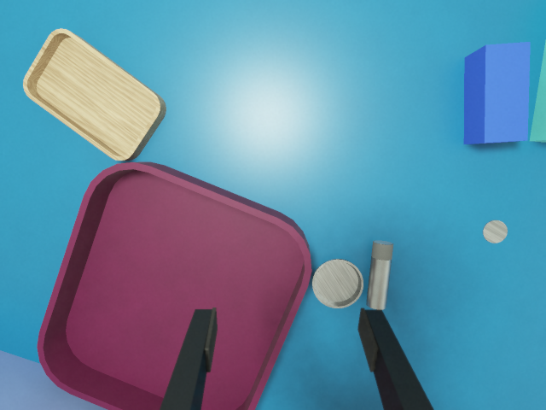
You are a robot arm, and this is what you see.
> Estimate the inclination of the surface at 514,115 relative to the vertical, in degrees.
about 90°
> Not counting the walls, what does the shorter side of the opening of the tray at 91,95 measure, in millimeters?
about 73 millimeters
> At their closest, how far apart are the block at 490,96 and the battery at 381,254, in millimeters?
about 125 millimeters
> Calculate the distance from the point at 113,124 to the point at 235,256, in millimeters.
about 195 millimeters
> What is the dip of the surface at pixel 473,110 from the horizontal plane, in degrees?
about 90°
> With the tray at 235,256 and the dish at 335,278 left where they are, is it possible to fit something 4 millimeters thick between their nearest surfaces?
yes
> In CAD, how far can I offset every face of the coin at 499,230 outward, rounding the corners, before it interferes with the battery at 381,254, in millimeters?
about 96 millimeters
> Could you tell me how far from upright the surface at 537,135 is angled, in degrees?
about 0°
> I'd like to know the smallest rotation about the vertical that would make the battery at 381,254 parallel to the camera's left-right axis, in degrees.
about 86°
